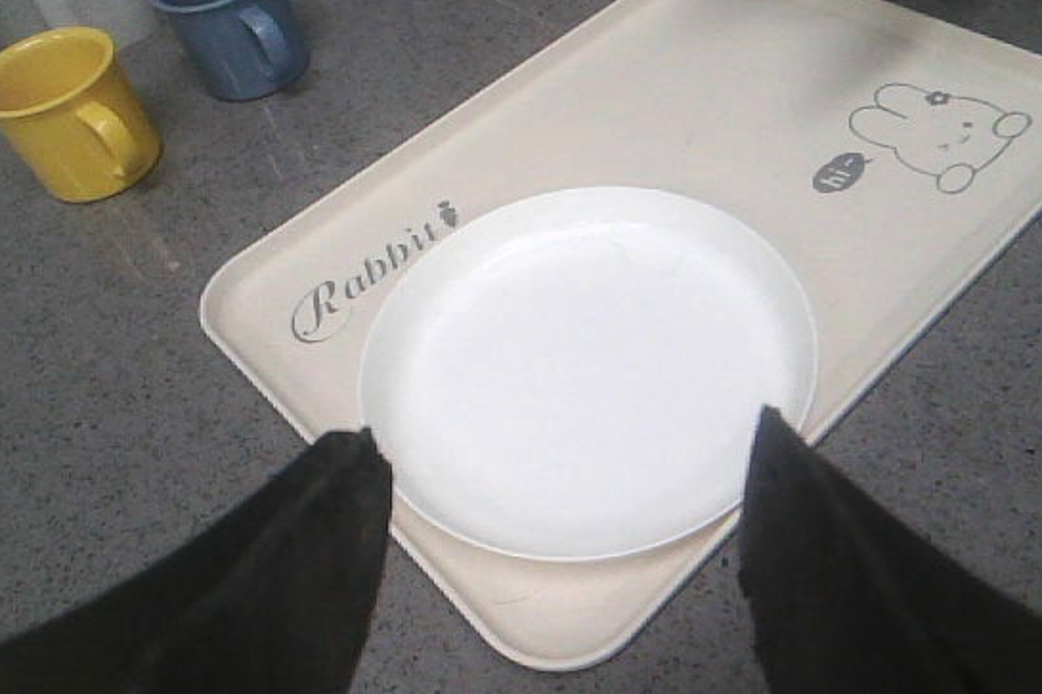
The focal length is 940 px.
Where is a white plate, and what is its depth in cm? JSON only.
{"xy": [574, 364], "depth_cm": 39.1}
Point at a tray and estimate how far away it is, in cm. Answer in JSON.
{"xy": [884, 140], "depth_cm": 45.6}
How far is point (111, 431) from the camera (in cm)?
41.0
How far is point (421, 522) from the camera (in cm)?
35.3
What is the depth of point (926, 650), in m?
0.075
